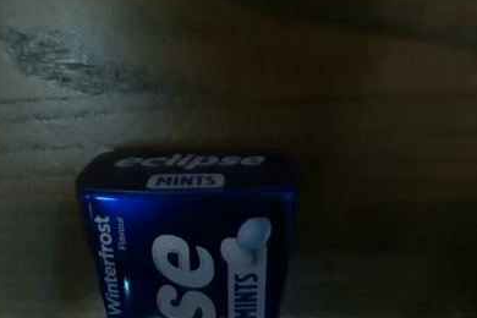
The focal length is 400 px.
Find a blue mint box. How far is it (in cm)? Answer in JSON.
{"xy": [187, 210], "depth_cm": 6.7}
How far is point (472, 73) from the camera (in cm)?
8.2
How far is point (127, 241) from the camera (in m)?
0.07
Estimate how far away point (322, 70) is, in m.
0.08
